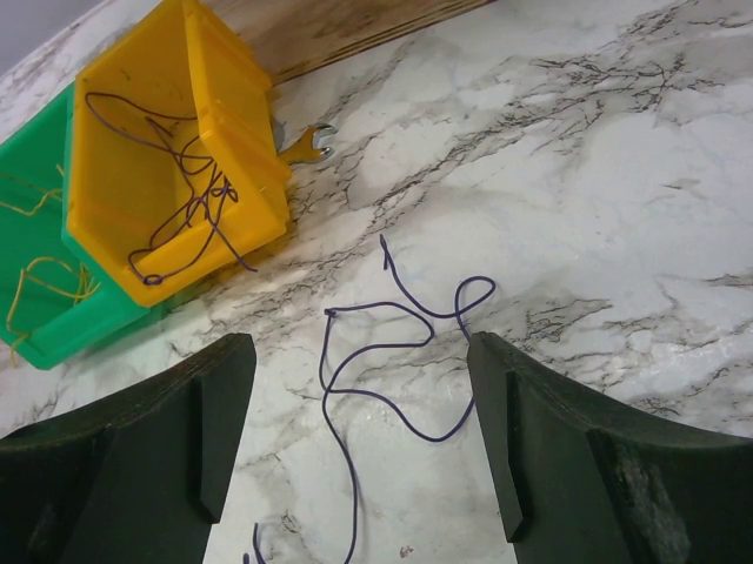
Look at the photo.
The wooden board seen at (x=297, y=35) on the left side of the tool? Yes
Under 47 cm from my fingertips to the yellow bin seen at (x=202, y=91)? Yes
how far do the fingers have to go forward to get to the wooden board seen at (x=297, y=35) Around 11.8 in
